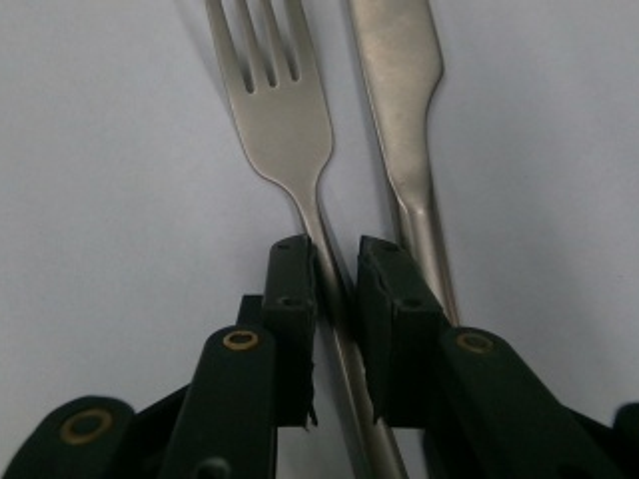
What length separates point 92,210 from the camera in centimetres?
10.5

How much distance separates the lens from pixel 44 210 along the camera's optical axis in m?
0.104

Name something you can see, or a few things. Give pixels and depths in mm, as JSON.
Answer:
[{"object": "white table", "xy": [16, 200], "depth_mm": 104}, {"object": "fork", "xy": [280, 110], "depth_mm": 100}, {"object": "knife", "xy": [396, 90], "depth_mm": 113}]

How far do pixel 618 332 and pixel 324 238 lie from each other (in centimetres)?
8.4

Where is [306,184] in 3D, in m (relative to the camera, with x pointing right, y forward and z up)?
(-0.003, 0.091, 0.011)

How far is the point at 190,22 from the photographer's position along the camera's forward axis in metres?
0.110

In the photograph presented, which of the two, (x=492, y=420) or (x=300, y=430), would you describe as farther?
(x=300, y=430)

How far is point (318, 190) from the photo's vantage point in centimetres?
9.3

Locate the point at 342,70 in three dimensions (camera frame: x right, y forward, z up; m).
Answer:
(0.006, 0.114, 0.044)

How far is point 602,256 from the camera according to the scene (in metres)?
0.118

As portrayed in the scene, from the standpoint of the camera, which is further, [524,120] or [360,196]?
[524,120]

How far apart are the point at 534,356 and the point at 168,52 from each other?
0.401ft

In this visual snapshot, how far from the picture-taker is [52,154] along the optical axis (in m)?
0.105

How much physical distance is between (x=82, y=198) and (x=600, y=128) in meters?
0.136

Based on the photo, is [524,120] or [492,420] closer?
[492,420]

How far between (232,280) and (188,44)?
0.203ft

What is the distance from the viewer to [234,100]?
4.25 inches

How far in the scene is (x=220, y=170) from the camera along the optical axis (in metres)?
0.109
